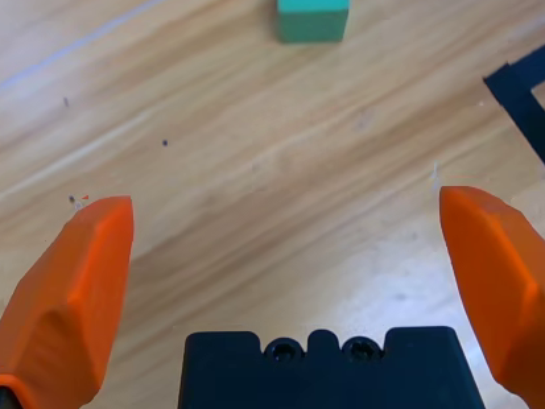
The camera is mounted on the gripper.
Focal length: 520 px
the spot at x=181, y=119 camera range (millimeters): 321
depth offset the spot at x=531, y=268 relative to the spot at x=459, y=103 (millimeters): -217
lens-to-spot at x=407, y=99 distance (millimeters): 319
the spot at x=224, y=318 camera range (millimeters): 304
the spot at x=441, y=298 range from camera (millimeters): 302
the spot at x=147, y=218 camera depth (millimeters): 314
